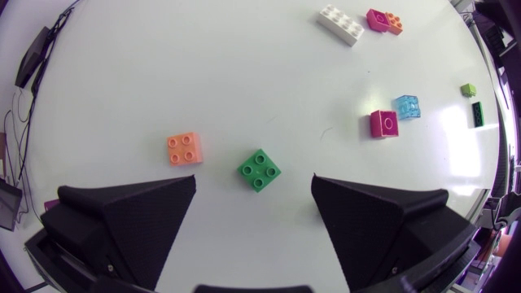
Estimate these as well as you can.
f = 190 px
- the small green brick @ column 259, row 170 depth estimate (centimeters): 17.4
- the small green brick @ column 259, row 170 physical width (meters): 0.030
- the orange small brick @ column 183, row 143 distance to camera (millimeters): 175
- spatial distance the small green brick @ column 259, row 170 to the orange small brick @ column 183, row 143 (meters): 0.079
